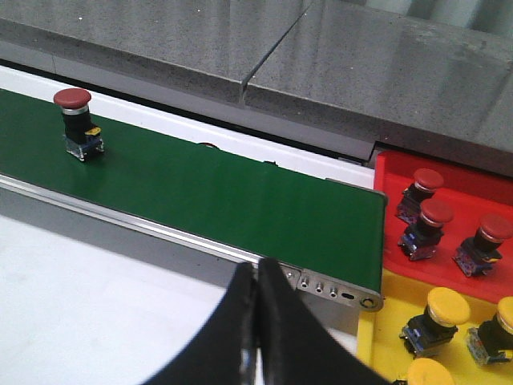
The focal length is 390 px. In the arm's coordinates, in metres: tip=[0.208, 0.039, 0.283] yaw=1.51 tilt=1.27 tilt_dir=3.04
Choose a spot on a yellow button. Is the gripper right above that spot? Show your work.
Yellow button: at (450, 308)
Spot straight below the gripper: below the picture
Gap right in the picture: about 0.191 m
Gap up in the picture: about 0.140 m
Picture right, in the arm's axes = (cos(yaw), sin(yaw)) = (cos(1.51), sin(1.51)) = (0.061, 0.998)
Picture up, in the arm's axes = (-sin(yaw), cos(yaw)) = (-0.998, 0.061)
Move = gap right * picture right + gap up * picture up = 0.191 * (0.061, 0.998) + 0.140 * (-0.998, 0.061) = (-0.128, 0.199) m
Goal = tip + move = (0.208, 0.039) + (-0.128, 0.199) = (0.080, 0.238) m
Distance to move = sqrt((-0.128)^2 + 0.199^2) = 0.237 m
Lined up (within 0.02 m)? 0.237 >= 0.02, so no
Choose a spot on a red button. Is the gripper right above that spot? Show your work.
Red button: at (70, 98)
Spot straight below the gripper: below the picture
Gap right in the picture: about -0.191 m
Gap up in the picture: about 0.322 m
Picture right, in the arm's axes = (cos(yaw), sin(yaw)) = (cos(1.51), sin(1.51)) = (0.061, 0.998)
Picture up, in the arm's axes = (-sin(yaw), cos(yaw)) = (-0.998, 0.061)
Move = gap right * picture right + gap up * picture up = -0.191 * (0.061, 0.998) + 0.322 * (-0.998, 0.061) = (-0.333, -0.171) m
Goal = tip + move = (0.208, 0.039) + (-0.333, -0.171) = (-0.125, -0.132) m
Distance to move = sqrt((-0.333)^2 + (-0.171)^2) = 0.374 m
Lined up (within 0.02 m)? 0.374 >= 0.02, so no
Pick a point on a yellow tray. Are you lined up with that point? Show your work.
Yellow tray: at (381, 350)
Spot straight below the gripper: below the picture
Gap right in the picture: about 0.151 m
Gap up in the picture: about 0.139 m
Picture right, in the arm's axes = (cos(yaw), sin(yaw)) = (cos(1.51), sin(1.51)) = (0.061, 0.998)
Picture up, in the arm's axes = (-sin(yaw), cos(yaw)) = (-0.998, 0.061)
Move = gap right * picture right + gap up * picture up = 0.151 * (0.061, 0.998) + 0.139 * (-0.998, 0.061) = (-0.130, 0.159) m
Goal = tip + move = (0.208, 0.039) + (-0.130, 0.159) = (0.078, 0.198) m
Distance to move = sqrt((-0.130)^2 + 0.159^2) = 0.205 m
Lined up (within 0.02 m)? 0.205 >= 0.02, so no
